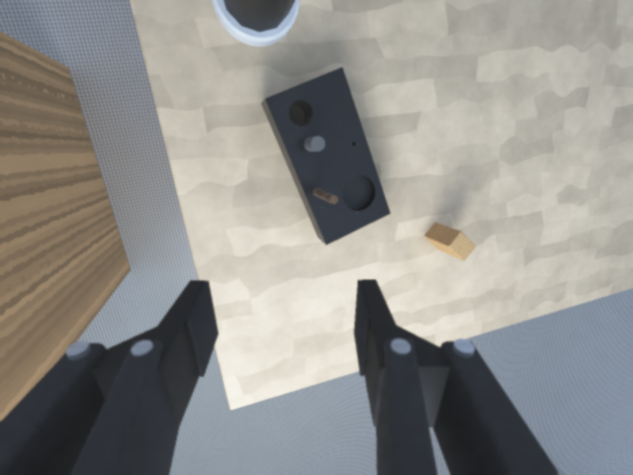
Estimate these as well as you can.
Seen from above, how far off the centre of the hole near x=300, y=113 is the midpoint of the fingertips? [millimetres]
113 mm
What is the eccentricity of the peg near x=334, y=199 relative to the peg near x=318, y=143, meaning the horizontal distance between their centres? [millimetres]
53 mm
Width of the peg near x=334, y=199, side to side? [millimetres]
8 mm
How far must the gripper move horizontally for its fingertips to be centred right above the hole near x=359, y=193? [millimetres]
139 mm
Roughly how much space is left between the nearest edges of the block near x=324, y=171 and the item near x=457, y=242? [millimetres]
87 mm
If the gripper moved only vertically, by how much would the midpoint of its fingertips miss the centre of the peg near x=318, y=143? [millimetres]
98 mm
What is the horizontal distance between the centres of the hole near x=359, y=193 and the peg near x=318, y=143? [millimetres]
83 mm
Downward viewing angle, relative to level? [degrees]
69°
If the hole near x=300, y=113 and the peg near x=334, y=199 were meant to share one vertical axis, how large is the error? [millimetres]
87 mm
